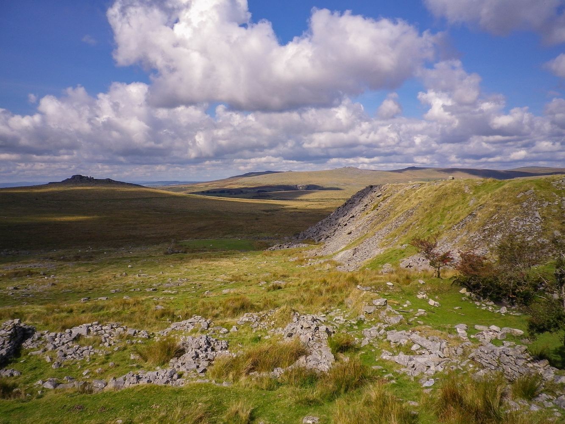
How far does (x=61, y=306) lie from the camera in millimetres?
18078

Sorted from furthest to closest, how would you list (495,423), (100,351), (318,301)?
(318,301) → (100,351) → (495,423)

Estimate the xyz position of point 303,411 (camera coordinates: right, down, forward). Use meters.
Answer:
(0.57, 5.45, 8.02)

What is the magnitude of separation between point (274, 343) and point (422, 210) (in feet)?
82.3

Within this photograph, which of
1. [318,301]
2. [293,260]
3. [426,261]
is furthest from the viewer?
[293,260]

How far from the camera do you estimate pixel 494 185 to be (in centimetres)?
2744

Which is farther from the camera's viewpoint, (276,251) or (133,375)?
(276,251)

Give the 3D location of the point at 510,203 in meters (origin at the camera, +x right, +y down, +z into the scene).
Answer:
(17.96, -0.65, 23.16)

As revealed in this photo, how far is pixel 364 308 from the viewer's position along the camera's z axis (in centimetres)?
1404

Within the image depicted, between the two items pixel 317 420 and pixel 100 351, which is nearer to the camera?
pixel 317 420

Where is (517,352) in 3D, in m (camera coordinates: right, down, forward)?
(7.31, 4.35, 9.14)

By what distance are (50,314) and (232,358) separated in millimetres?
12163

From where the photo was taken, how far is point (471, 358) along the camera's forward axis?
364 inches

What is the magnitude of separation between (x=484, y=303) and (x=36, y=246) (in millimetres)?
67926

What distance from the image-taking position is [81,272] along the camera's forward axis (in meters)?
32.6

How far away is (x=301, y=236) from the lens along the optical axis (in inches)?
2192

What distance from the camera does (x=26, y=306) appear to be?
1855cm

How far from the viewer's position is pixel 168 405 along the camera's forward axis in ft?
27.5

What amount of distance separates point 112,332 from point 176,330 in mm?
2787

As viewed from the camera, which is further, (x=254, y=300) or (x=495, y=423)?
(x=254, y=300)

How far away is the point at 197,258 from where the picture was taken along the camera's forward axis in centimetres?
4031

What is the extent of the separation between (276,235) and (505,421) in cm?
5866

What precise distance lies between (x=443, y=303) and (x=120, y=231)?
73396 millimetres
